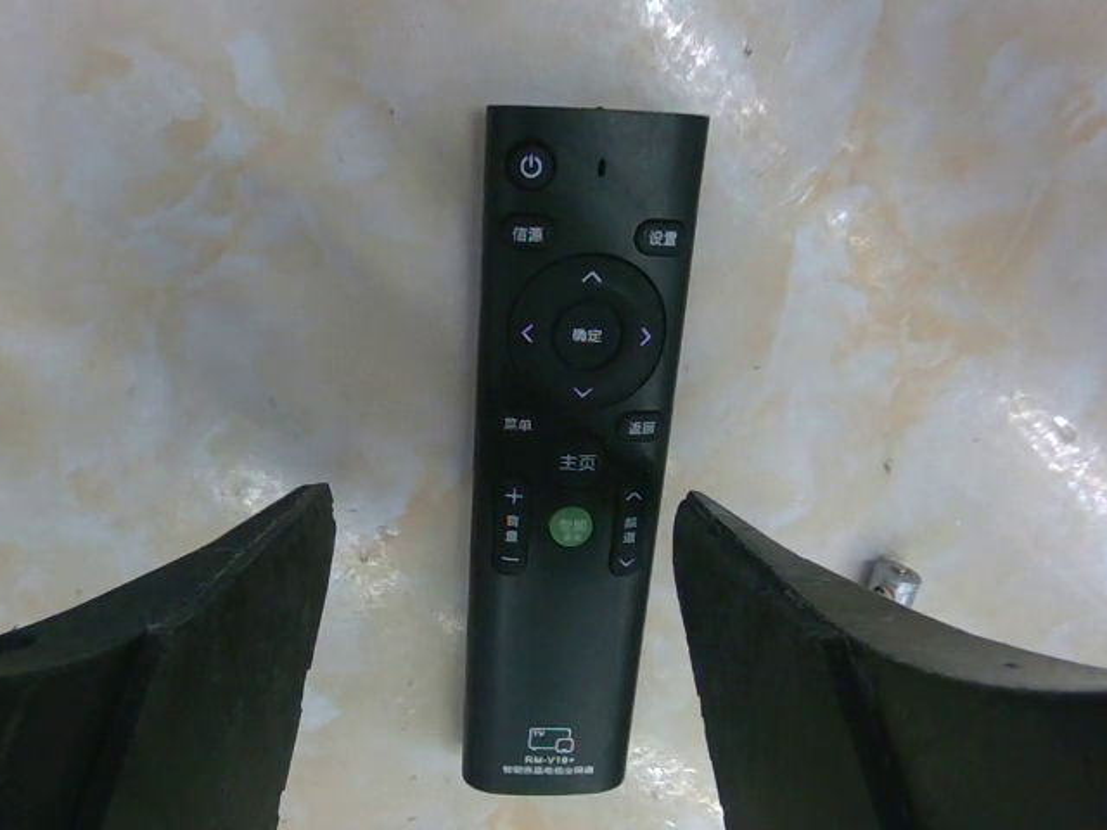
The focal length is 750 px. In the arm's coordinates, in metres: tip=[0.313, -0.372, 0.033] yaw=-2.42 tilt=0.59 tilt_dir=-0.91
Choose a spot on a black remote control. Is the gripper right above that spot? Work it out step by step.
Black remote control: at (594, 172)
Spot straight below the gripper: (496, 510)
Error right in the image ~ 0.017 m
Error up in the image ~ 0.065 m
Image right, in the arm's axes = (cos(yaw), sin(yaw)) = (cos(-2.42), sin(-2.42)) = (-0.751, -0.661)
Image up, in the arm's axes = (-sin(yaw), cos(yaw)) = (0.661, -0.751)
Move = error right * image right + error up * image up = 0.017 * (-0.751, -0.661) + 0.065 * (0.661, -0.751) = (0.030, -0.060) m
New position = tip + move = (0.313, -0.372) + (0.030, -0.060) = (0.343, -0.432) m
Distance to move = sqrt(0.030**2 + (-0.060)**2) = 0.067 m
Lined up (within 0.02 m)? 0.067 >= 0.02, so no
